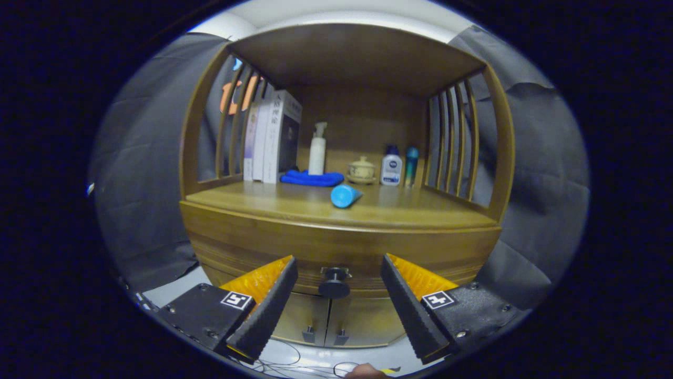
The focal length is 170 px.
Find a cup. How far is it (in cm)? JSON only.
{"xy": [362, 169], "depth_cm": 43.9}
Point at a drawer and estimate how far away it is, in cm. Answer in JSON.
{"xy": [336, 252], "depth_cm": 18.3}
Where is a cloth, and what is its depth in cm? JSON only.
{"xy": [311, 178], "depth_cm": 38.3}
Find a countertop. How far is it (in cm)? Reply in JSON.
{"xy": [263, 202], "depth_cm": 21.8}
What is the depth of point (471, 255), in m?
0.183
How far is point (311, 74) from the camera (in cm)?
36.6
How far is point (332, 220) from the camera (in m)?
0.184
